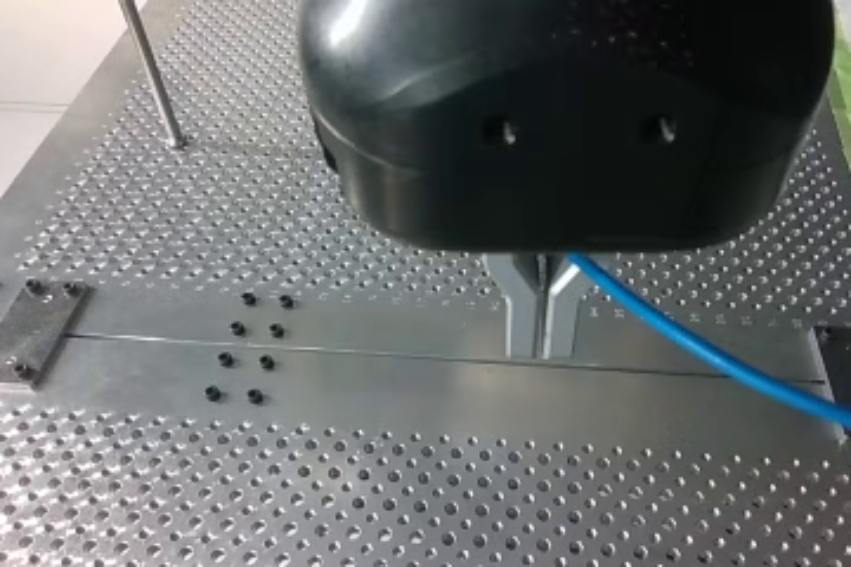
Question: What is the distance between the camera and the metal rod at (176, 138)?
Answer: 695 millimeters

